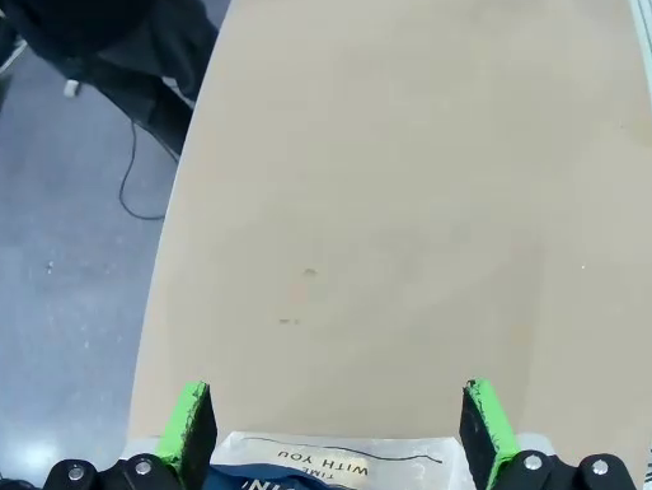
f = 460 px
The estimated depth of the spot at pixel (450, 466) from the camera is 42.1 cm.
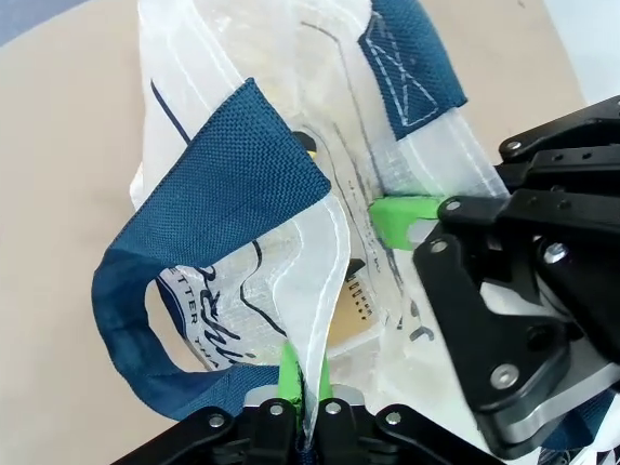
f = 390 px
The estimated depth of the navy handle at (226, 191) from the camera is 11.5 cm.
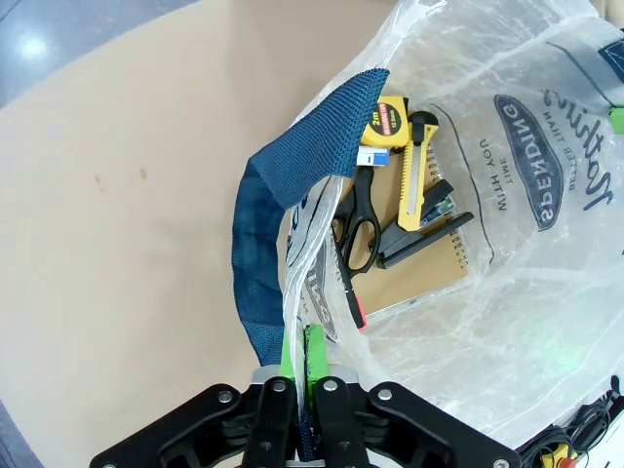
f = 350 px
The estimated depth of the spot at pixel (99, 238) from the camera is 35.4 cm.
